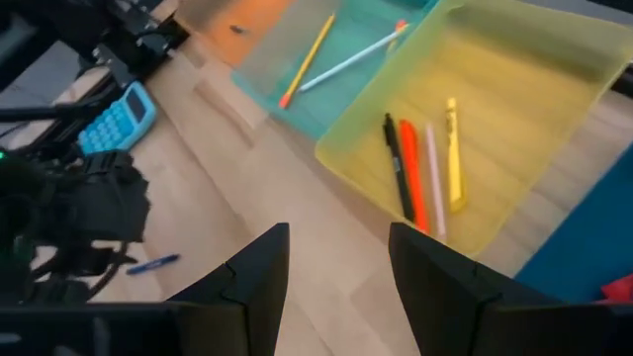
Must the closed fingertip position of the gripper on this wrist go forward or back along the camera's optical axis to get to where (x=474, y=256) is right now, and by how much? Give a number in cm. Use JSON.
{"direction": "forward", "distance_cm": 19.5}

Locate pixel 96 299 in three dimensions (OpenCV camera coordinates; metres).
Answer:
(-0.311, 0.170, 0.451)

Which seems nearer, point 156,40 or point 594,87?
point 594,87

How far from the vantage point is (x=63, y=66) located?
2.775 ft

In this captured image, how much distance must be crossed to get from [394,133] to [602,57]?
21.1cm

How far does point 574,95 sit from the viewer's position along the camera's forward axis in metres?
0.34

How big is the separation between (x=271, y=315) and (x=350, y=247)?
287mm

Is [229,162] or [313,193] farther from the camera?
[229,162]

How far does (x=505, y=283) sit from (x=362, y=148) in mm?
342

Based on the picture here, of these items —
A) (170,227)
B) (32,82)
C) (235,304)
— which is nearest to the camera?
(235,304)

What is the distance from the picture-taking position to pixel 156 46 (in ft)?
2.05

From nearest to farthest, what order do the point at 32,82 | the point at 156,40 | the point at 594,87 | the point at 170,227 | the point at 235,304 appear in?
1. the point at 235,304
2. the point at 594,87
3. the point at 170,227
4. the point at 156,40
5. the point at 32,82

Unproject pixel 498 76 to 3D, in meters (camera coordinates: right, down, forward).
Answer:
(0.217, -0.121, 0.378)

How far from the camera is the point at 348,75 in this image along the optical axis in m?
0.46

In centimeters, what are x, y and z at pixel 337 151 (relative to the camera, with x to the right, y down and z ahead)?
(2.6, -3.2, 38.3)

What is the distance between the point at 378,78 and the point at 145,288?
40.4 cm

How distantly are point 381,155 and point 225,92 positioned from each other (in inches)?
11.82

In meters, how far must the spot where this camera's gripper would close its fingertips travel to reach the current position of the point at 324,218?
0.27

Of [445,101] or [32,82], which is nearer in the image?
[445,101]

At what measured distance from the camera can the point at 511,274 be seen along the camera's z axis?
294 mm

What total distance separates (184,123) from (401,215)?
0.40 metres

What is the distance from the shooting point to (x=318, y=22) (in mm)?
523

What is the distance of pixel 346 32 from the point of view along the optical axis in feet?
1.63

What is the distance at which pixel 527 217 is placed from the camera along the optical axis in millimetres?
309

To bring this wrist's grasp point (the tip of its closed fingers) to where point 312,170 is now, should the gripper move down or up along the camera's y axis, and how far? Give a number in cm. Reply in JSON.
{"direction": "up", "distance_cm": 2.9}

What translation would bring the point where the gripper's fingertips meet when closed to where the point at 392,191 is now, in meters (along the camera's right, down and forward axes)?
(0.077, -0.004, 0.257)

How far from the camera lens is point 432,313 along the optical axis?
0.08 m
